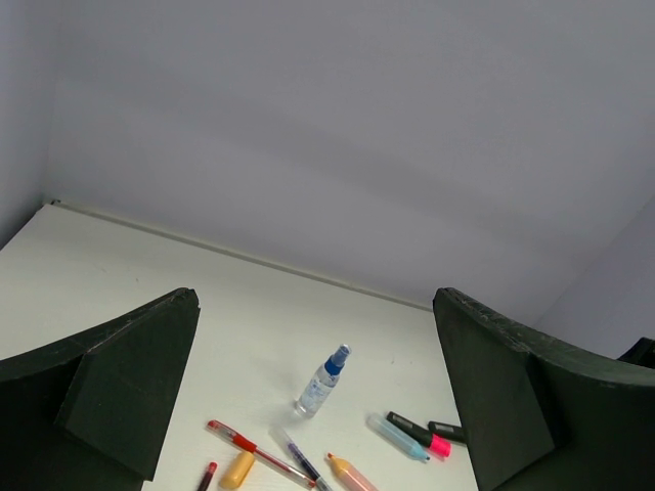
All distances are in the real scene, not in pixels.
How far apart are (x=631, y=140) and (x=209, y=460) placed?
968mm

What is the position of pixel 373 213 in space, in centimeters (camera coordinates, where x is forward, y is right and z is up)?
(83.3, 8.8, 7.9)

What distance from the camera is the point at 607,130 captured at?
31.53 inches

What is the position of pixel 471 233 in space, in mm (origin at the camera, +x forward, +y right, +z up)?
(896, 315, 39)

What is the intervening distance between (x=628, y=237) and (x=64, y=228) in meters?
1.162

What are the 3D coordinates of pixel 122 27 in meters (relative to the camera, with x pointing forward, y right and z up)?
(0.597, -0.314, 0.338)

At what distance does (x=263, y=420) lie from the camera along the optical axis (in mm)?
523

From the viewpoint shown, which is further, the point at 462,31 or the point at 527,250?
the point at 527,250

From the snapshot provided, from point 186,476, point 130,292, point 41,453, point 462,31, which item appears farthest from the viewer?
point 462,31

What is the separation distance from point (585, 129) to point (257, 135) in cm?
64.8

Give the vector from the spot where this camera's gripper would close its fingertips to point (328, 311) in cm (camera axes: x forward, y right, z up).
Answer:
(63.1, 0.1, -10.1)

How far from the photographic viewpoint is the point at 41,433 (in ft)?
0.233

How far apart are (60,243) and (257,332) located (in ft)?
1.105

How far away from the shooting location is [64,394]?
3.04 inches

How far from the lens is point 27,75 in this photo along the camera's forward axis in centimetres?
53.2

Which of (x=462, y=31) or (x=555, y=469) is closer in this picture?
(x=555, y=469)

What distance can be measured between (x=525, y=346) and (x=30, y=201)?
80.3 centimetres

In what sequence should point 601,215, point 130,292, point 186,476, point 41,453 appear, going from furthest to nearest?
point 601,215
point 130,292
point 186,476
point 41,453

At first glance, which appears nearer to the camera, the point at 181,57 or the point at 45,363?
the point at 45,363

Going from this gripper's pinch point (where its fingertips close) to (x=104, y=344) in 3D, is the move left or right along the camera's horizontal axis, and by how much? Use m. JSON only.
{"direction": "left", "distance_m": 0.046}

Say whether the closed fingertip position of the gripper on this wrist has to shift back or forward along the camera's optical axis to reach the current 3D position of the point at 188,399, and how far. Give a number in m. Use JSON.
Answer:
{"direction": "forward", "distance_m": 0.352}

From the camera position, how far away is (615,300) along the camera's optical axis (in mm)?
912

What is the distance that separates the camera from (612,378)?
0.202 feet

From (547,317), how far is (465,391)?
109.8cm

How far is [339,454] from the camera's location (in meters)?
0.532

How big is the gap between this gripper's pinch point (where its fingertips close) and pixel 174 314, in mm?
49

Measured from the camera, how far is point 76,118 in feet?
2.157
